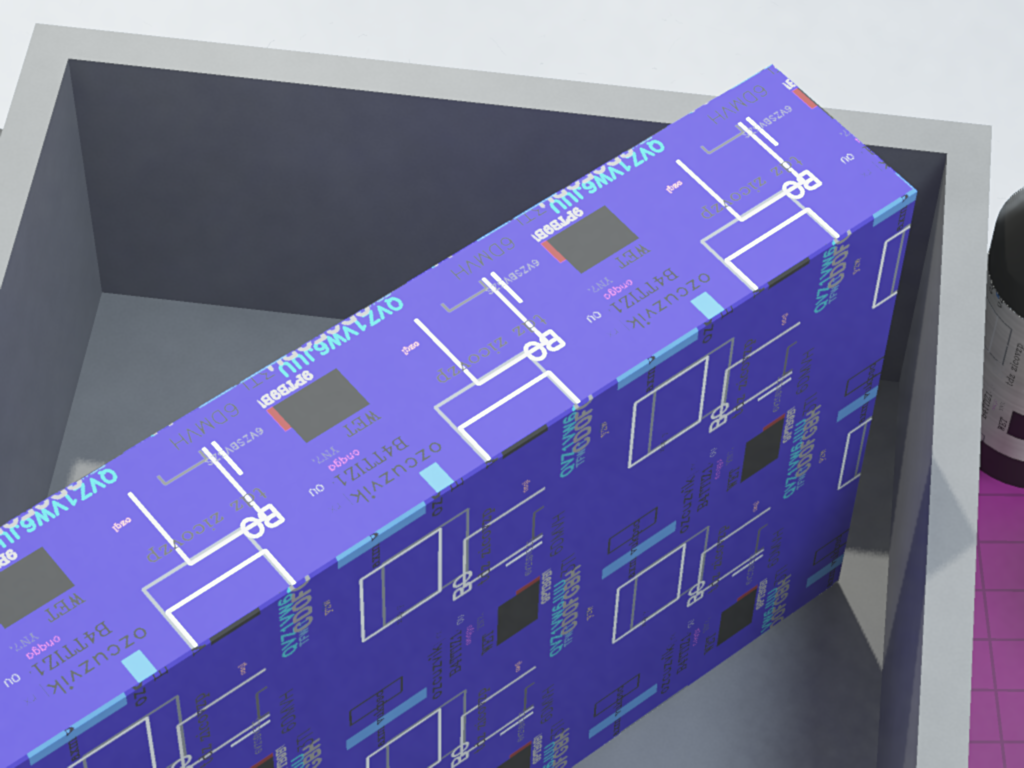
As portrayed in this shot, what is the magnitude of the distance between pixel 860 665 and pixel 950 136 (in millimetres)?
168

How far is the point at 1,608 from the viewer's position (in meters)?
0.710

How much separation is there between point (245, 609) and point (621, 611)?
171 mm

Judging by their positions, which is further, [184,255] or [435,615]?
[184,255]

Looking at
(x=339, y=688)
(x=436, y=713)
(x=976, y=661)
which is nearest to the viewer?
(x=339, y=688)

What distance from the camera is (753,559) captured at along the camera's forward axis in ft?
2.924

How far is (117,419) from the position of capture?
3.223 feet

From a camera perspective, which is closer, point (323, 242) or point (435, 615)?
point (435, 615)

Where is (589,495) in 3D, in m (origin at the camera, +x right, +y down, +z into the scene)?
(0.021, 0.030, 0.788)

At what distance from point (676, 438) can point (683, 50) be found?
1.385 metres

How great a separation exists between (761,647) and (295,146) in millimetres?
217

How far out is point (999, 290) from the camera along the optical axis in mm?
918

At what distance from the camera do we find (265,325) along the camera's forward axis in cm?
100.7

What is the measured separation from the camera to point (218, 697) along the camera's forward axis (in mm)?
727

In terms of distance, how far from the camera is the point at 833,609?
944 mm

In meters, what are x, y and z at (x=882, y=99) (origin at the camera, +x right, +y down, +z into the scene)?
(0.267, -0.205, 2.133)

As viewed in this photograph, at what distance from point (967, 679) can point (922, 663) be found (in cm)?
1.3

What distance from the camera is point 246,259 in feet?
3.248

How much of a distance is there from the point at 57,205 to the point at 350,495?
0.238 metres

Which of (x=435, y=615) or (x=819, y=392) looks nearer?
(x=435, y=615)

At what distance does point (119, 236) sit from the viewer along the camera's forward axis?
989 mm

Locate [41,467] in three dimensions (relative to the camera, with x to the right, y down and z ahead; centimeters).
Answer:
(-15.1, 2.7, 94.9)

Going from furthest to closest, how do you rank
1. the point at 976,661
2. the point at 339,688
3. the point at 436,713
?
the point at 976,661
the point at 436,713
the point at 339,688
